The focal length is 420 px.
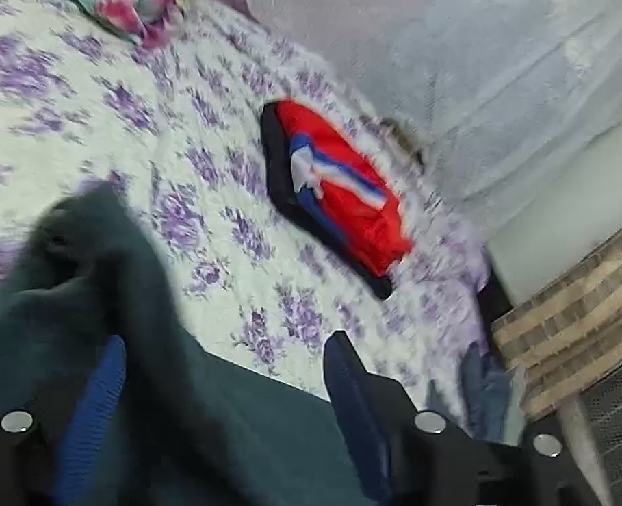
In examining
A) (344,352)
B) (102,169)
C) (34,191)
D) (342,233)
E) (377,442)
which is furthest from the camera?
(342,233)

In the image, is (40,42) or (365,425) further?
(40,42)

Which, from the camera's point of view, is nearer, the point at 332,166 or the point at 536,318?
the point at 332,166

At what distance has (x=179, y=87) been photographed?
0.41 m

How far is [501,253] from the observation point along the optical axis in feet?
4.05

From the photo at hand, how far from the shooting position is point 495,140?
0.98 metres

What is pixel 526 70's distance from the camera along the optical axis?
849 millimetres

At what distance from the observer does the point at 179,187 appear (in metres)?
0.31

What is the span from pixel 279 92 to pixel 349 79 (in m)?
0.21

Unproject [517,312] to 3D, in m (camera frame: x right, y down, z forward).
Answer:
(0.534, 0.151, 0.979)

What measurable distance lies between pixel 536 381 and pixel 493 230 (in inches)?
18.63

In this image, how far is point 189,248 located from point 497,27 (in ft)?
2.81

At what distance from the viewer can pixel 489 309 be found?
3.557 feet

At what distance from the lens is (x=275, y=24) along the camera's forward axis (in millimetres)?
738

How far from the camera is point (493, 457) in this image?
0.241 ft

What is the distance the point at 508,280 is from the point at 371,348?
915 mm

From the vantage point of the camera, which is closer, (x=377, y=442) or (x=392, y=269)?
(x=377, y=442)

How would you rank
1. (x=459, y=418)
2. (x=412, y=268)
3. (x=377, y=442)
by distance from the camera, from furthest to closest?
(x=412, y=268)
(x=459, y=418)
(x=377, y=442)

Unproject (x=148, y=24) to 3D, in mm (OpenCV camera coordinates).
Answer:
(-150, -225, 347)

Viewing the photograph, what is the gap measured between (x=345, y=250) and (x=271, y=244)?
0.15 m

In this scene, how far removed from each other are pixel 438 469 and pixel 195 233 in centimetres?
26.1

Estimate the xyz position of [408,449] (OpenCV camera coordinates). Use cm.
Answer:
(2.1, 4.0, 7.9)

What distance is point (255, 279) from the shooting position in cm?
34.7
